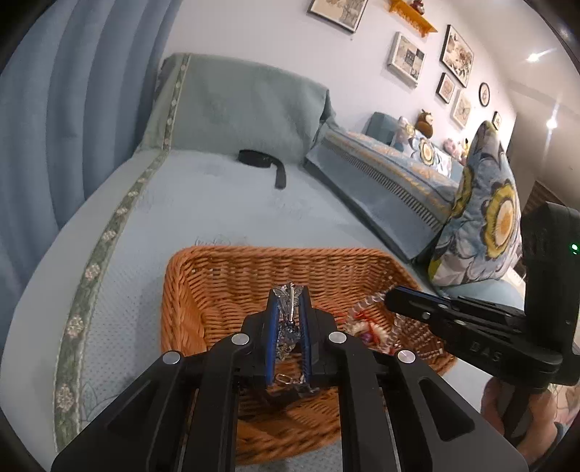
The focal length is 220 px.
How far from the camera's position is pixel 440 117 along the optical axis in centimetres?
131.8

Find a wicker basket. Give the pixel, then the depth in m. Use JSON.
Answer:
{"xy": [253, 260], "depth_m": 0.234}

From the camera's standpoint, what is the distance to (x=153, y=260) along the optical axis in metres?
0.26

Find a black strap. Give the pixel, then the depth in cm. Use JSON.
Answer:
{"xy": [261, 160], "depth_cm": 81.9}

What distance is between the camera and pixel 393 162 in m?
0.62

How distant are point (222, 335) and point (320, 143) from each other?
37.57 inches

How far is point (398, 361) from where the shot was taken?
0.06 metres

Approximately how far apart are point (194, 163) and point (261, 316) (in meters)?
0.70

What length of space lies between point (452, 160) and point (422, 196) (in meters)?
1.31

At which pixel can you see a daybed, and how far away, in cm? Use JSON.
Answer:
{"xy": [203, 203], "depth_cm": 43.6}

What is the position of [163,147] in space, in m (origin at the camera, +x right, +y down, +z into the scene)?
(-0.517, -0.381, 0.751)

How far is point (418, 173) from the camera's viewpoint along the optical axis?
0.55m

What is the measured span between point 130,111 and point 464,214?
3.647 ft

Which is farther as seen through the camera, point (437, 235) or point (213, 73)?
point (213, 73)

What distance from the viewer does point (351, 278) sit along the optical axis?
0.29 meters

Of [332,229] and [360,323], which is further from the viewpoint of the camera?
[332,229]

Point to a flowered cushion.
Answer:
(482, 218)

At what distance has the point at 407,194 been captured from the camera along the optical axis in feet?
1.76

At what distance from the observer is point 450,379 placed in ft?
0.69

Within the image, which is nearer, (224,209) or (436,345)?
(436,345)

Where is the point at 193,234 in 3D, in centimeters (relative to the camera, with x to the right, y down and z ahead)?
(-15.6, -0.9, 33.6)
